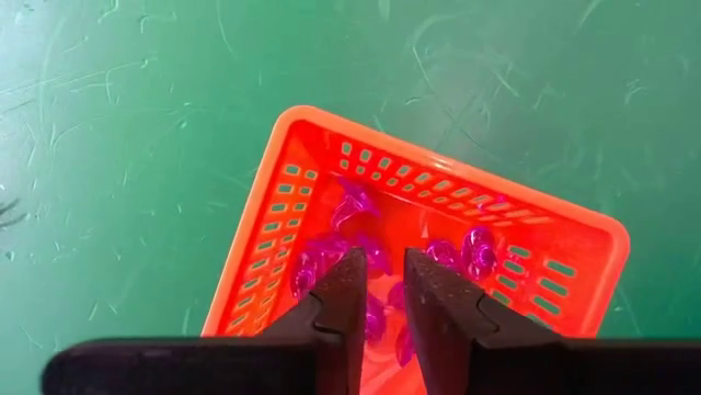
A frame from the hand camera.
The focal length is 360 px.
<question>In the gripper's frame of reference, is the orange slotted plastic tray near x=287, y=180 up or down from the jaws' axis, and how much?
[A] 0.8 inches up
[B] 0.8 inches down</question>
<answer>A</answer>
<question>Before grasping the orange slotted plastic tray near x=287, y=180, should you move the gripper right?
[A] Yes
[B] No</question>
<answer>B</answer>
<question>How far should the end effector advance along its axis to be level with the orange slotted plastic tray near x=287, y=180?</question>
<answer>0.7 inches.</answer>
